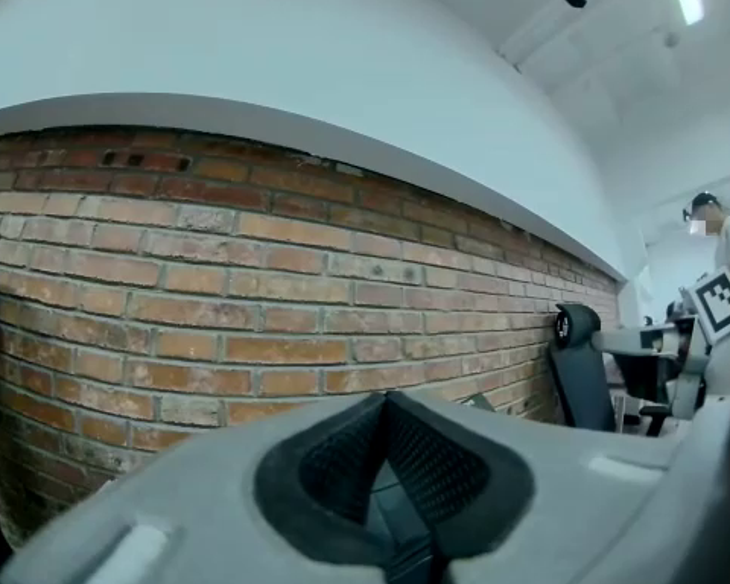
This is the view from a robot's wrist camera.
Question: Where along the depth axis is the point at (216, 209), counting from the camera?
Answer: About 15.6 inches.

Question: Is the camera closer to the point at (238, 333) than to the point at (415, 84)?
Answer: Yes.

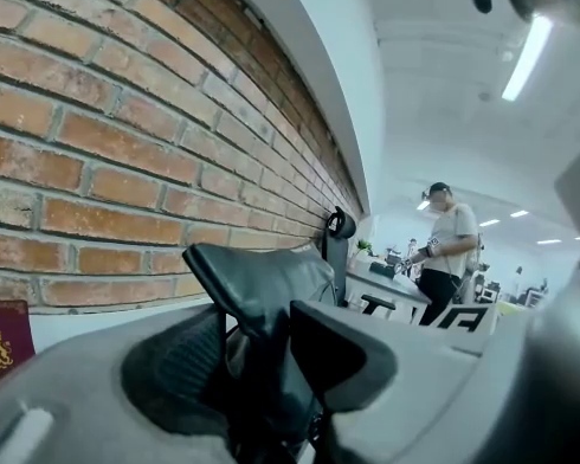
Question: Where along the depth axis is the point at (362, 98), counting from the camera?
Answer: About 28.8 inches.

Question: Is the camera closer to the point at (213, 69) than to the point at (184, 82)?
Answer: No.

